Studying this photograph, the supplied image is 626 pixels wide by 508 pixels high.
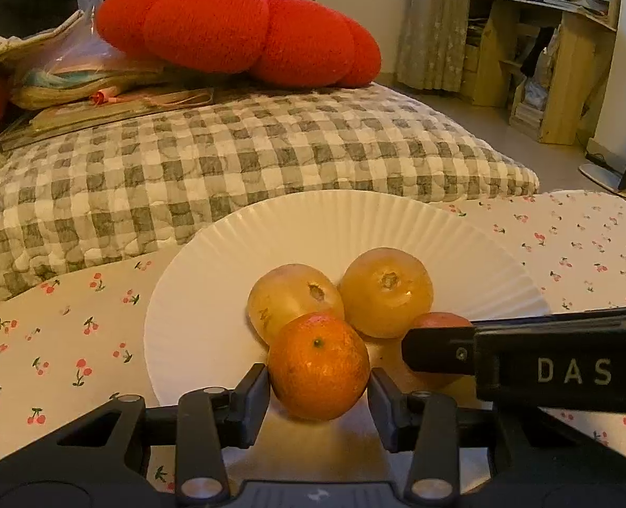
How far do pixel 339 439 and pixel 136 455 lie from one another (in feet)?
0.34

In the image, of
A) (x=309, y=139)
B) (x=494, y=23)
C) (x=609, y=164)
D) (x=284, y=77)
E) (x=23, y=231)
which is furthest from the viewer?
(x=494, y=23)

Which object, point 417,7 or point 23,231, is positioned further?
point 417,7

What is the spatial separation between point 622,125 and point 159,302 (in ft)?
6.71

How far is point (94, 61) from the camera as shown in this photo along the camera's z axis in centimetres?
40.1

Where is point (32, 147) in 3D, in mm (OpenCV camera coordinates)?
(-278, -113, 307)

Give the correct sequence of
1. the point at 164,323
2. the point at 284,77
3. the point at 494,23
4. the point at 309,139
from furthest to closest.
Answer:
the point at 494,23 → the point at 284,77 → the point at 309,139 → the point at 164,323

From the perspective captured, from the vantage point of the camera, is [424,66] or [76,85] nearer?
[76,85]

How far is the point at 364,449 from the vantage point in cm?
15.3

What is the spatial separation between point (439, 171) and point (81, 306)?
1.039ft

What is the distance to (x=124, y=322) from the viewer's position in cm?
22.5

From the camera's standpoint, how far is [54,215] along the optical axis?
242 mm

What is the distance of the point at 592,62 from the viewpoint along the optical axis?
1.39 meters

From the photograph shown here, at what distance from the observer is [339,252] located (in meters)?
0.25

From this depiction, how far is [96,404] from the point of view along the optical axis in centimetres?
18.0

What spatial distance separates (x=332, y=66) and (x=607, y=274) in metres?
0.35

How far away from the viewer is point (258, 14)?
0.34 meters

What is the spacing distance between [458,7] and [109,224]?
7.456 feet

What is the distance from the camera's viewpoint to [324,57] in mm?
377

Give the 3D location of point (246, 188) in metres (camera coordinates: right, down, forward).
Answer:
(-0.050, -0.050, 0.292)

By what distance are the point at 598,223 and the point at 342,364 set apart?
39.0 cm

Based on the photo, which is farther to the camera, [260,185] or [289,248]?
[260,185]

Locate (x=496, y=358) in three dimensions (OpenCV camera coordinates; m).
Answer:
(0.046, 0.025, 0.087)
